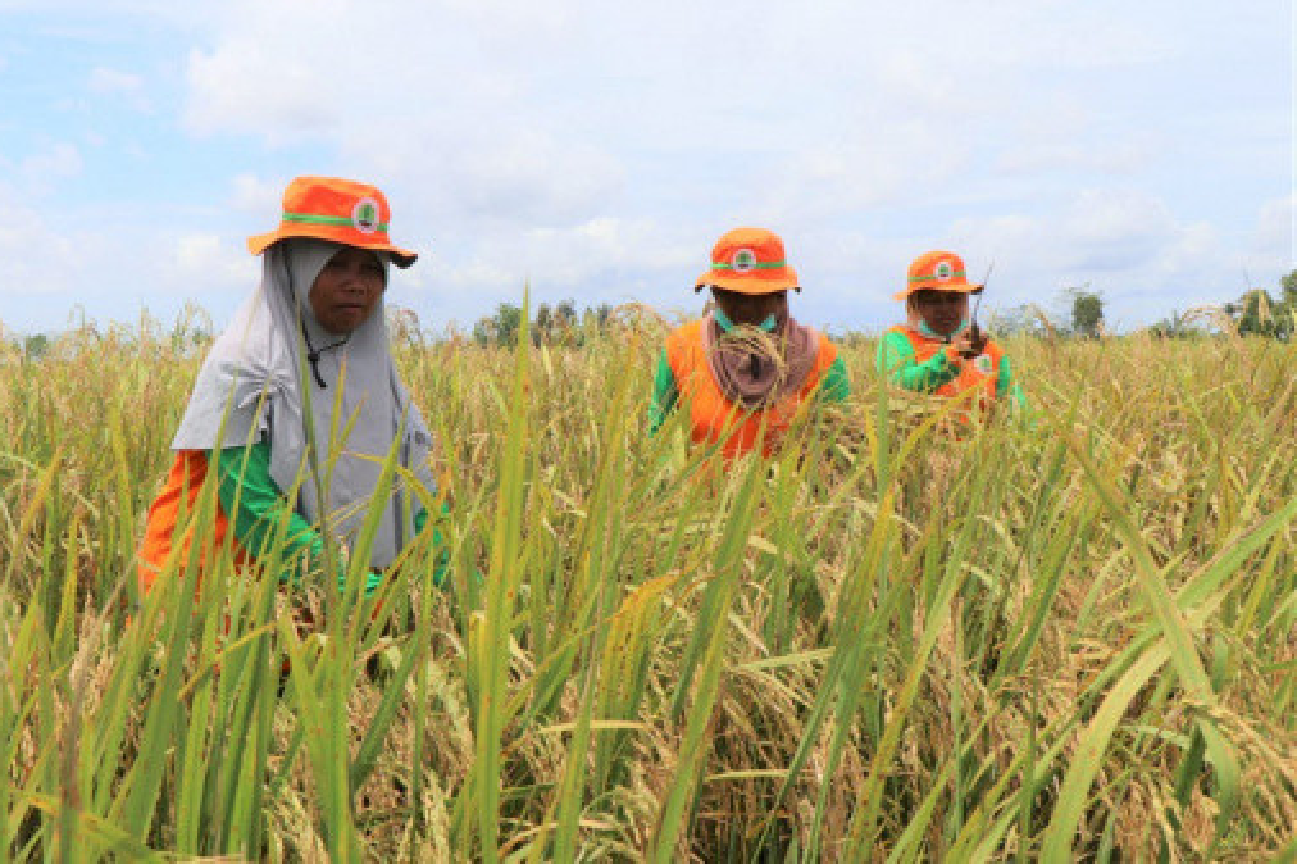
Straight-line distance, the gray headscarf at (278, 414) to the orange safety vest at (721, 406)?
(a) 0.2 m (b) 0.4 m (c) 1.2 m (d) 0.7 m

c

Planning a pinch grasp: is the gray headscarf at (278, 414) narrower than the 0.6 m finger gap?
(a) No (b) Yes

b

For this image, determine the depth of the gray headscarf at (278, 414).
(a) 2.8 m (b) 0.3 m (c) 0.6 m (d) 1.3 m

a

